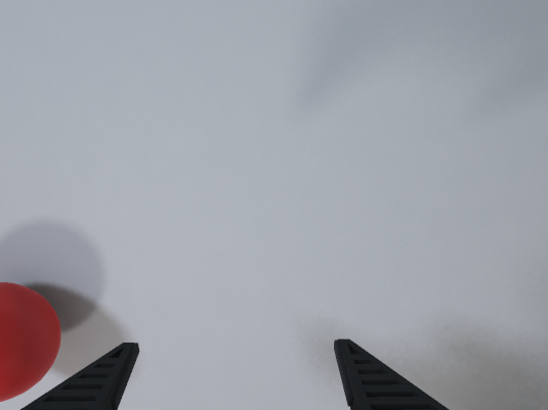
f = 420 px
Query: The spot at pixel (x=513, y=31): nearer than 100 millimeters to the end effector's fingertips?
[1] No
[2] Yes
Result: 1
Query: The spot at pixel (x=368, y=116): nearer than 80 millimeters to the end effector's fingertips?
[1] No
[2] Yes
Result: 1
Query: The spot at pixel (x=78, y=120): nearer than 91 millimeters to the end effector's fingertips?
[1] No
[2] Yes
Result: 1
